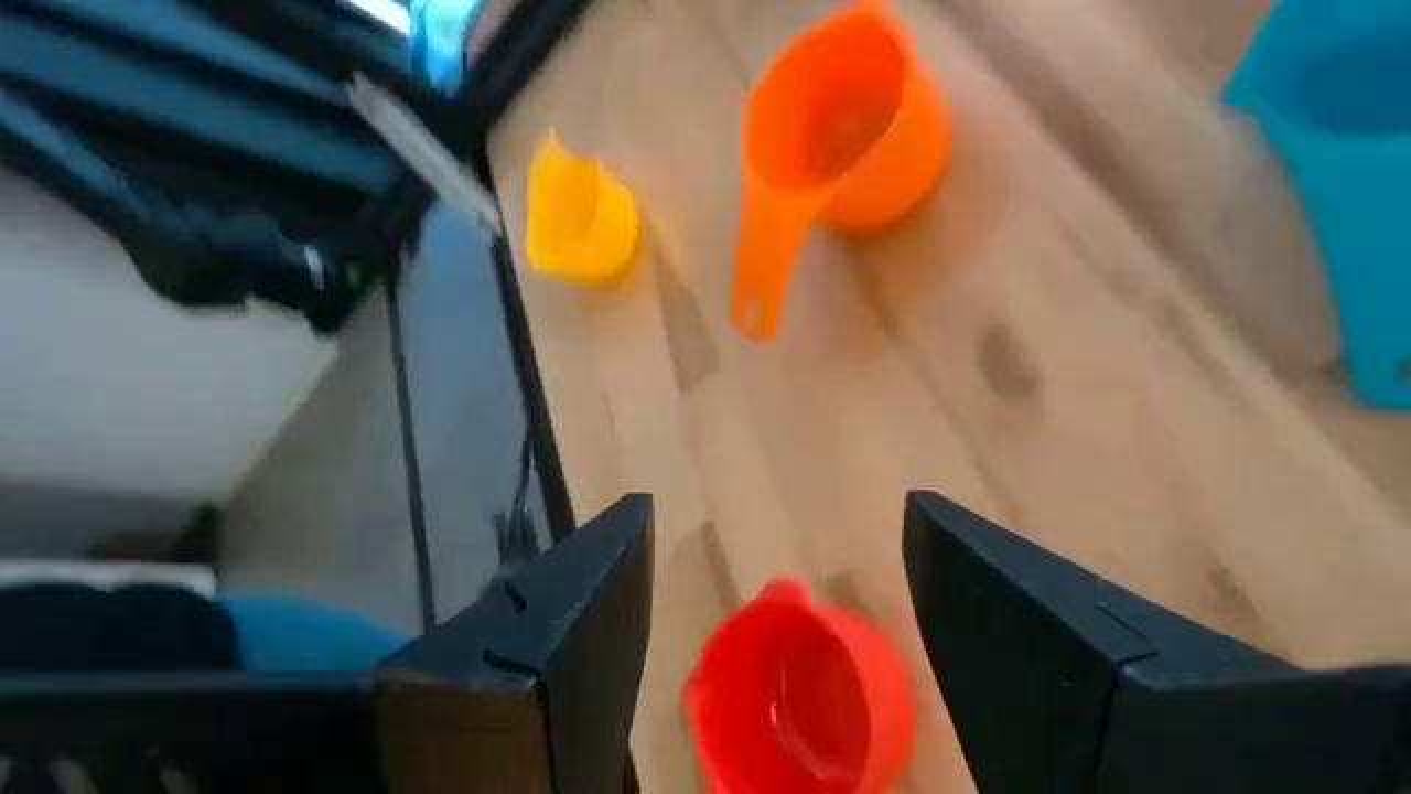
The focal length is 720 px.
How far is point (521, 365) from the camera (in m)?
0.502
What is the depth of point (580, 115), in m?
0.525
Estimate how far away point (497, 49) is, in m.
0.601
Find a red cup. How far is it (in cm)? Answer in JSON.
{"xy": [799, 695], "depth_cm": 29.3}
